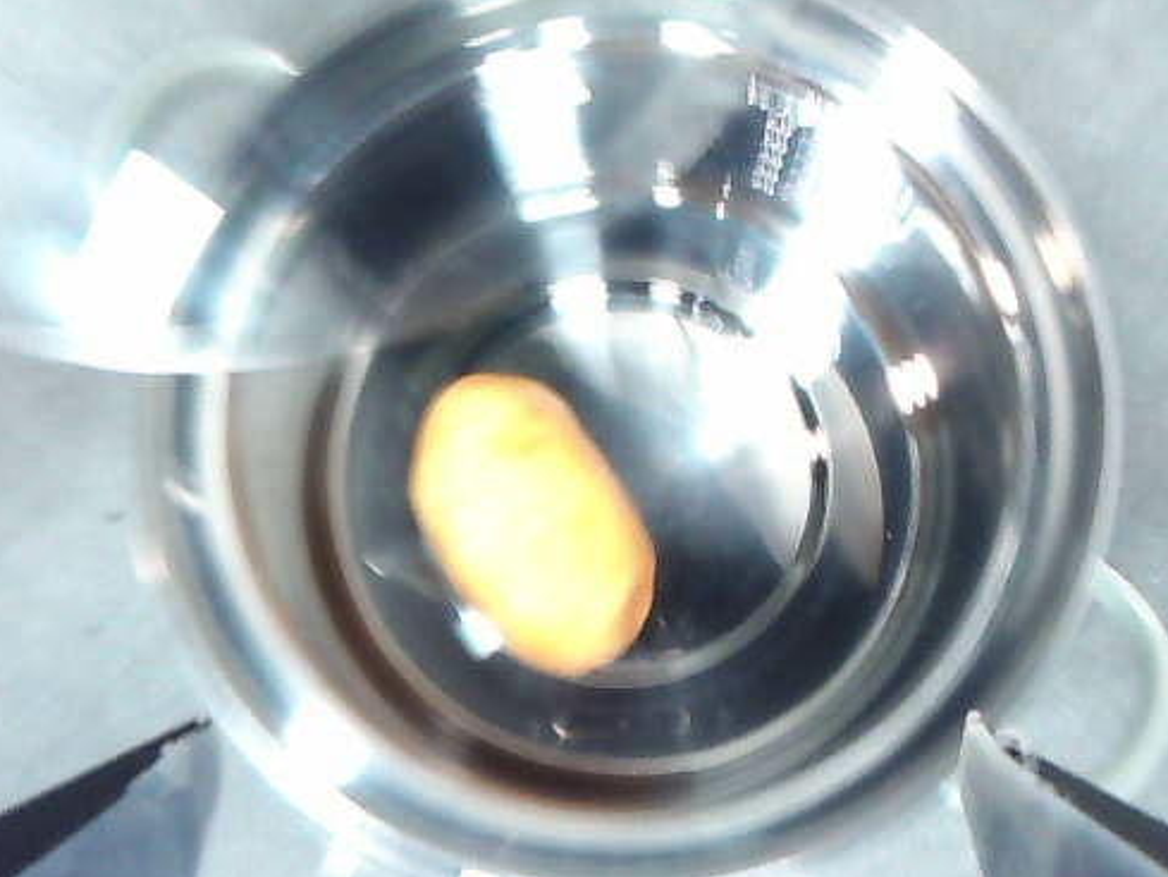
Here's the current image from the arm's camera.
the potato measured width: 54 mm
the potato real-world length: 91 mm
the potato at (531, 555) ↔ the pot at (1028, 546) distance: 125 mm
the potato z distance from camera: 281 mm
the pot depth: 266 mm
